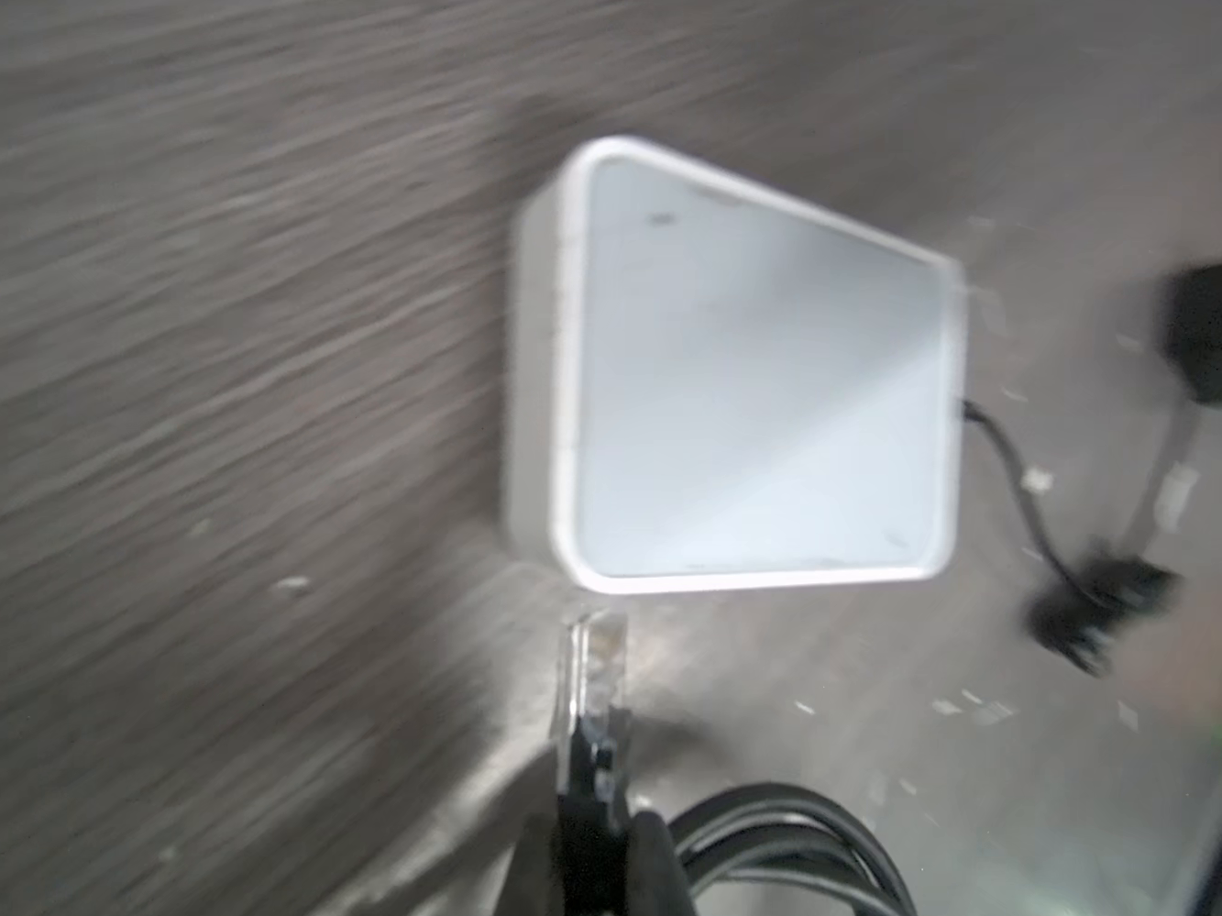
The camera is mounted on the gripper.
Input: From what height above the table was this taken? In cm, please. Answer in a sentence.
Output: The camera is at 10.8 centimeters.
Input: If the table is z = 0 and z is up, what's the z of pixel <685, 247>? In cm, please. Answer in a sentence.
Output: It's 2.2 centimeters up.
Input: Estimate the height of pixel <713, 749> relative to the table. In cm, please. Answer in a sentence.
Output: Its height is 0.0 centimeters.
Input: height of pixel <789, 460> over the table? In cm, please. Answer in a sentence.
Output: It's 2.2 centimeters up.
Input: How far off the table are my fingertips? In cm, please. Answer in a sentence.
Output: The drop is 2.7 centimeters.
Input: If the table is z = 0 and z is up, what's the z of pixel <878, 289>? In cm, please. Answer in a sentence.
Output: Its height is 2.2 centimeters.
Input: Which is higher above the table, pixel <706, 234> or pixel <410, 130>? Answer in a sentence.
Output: It's pixel <706, 234>.
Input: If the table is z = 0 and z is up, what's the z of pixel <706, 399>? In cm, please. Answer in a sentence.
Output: Its height is 2.2 centimeters.
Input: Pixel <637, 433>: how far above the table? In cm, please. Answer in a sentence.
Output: Its height is 2.2 centimeters.
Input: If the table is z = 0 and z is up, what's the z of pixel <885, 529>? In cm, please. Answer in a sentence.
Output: It's 2.2 centimeters up.
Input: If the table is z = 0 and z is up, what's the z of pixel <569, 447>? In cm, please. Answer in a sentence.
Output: It's 2.1 centimeters up.
